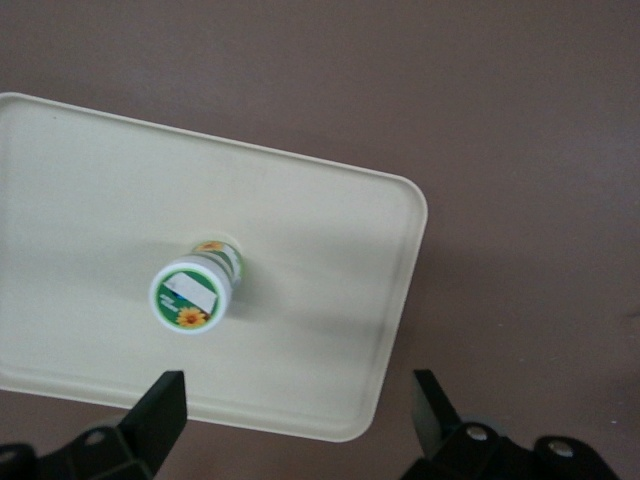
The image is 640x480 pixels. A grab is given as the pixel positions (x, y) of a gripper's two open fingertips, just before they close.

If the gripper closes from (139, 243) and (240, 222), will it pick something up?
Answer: No

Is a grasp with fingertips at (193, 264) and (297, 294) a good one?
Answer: No

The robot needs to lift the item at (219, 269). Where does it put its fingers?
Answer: [[159, 253], [238, 315]]

